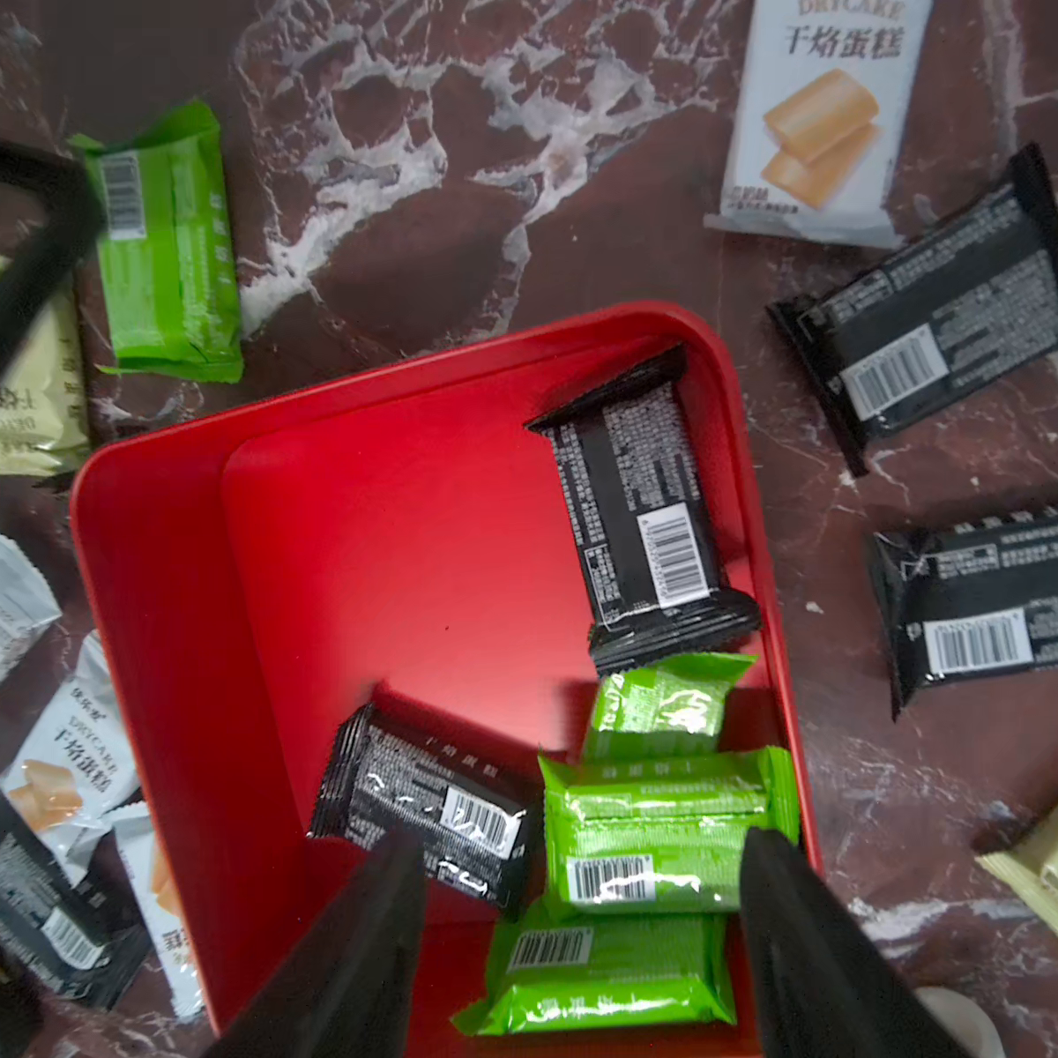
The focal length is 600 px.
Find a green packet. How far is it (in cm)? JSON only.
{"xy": [167, 258], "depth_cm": 20.0}
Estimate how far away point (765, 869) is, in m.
0.08
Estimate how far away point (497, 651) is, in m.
0.21
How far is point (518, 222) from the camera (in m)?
0.20
